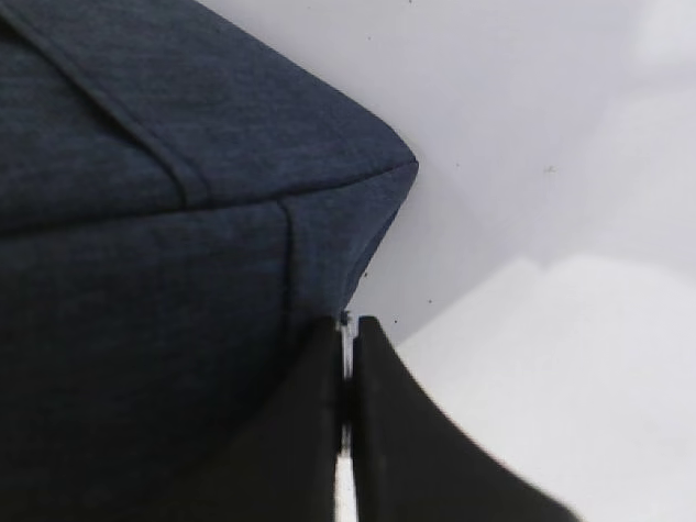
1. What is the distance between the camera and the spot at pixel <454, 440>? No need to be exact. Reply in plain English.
From the lens, the spot at pixel <454, 440> is about 7 centimetres away.
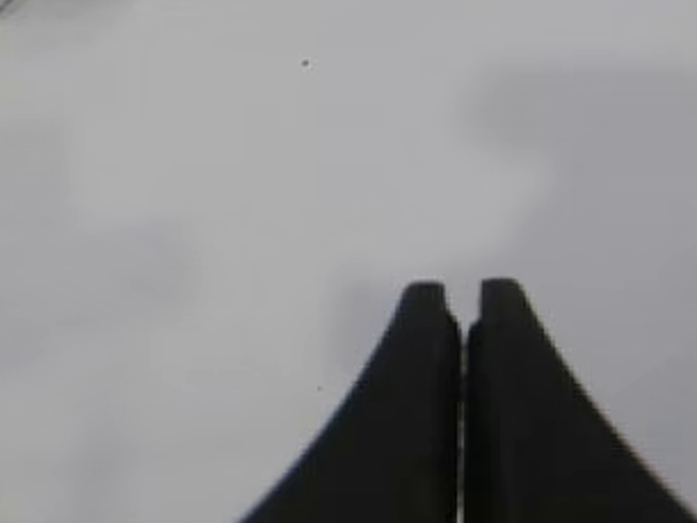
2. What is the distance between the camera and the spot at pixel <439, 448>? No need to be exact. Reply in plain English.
From the lens, the spot at pixel <439, 448> is about 9 centimetres away.
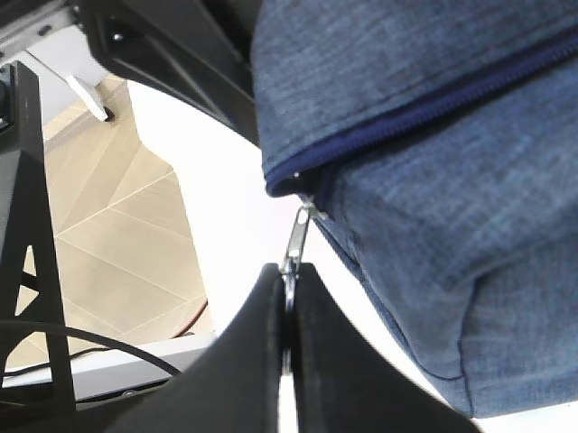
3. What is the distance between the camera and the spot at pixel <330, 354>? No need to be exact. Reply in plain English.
From the lens, the spot at pixel <330, 354> is about 8 centimetres away.
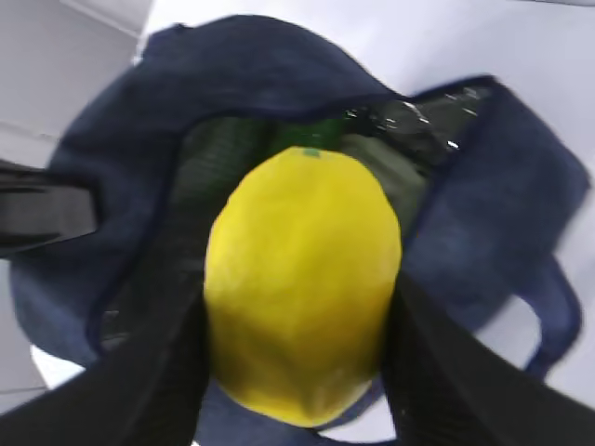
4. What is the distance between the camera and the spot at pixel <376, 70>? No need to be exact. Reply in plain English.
From the lens, the spot at pixel <376, 70> is about 39 centimetres away.
